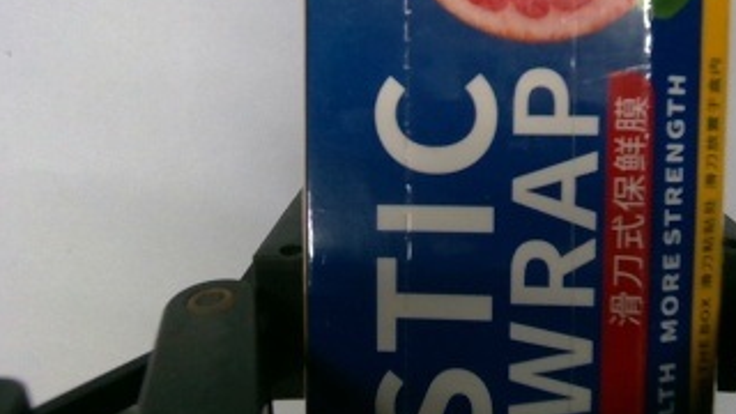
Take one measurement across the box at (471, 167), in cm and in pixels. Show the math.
Real size ≈ 4.6 cm
Edges: (307, 167), (721, 167)
Size in the image = 721 − 307 = 414 px
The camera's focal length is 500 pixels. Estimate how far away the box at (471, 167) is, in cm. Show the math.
Depth = focal length × real size ÷ size in the image = 500 × 4.6 ÷ 414 = 5.6 cm
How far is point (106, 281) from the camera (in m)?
0.115
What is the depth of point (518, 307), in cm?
5.6
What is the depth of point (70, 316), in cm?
11.5
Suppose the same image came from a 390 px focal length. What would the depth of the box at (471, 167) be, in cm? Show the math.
Depth = focal length × real size ÷ size in the image = 390 × 4.6 ÷ 414 = 4.3 cm
